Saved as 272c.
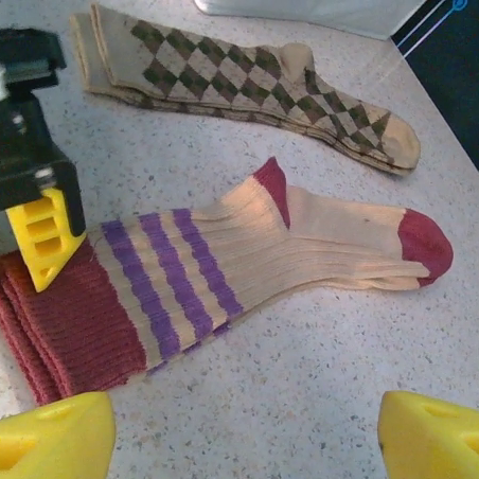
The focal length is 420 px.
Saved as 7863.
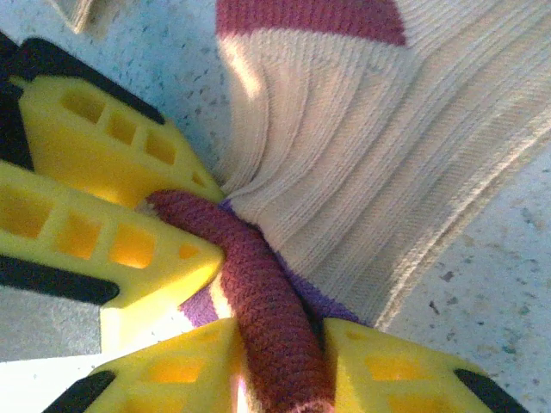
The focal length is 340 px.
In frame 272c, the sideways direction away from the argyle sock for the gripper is right.
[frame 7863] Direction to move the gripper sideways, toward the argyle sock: right.
